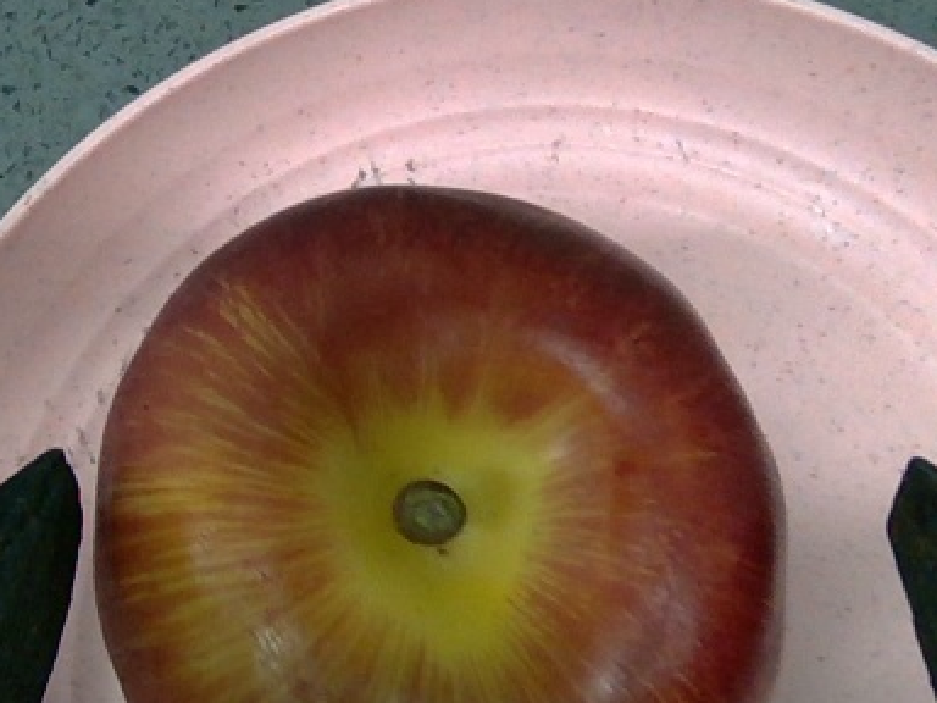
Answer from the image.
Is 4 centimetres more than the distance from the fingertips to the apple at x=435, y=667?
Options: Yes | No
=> Yes
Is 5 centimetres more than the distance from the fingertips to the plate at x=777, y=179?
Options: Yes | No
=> No
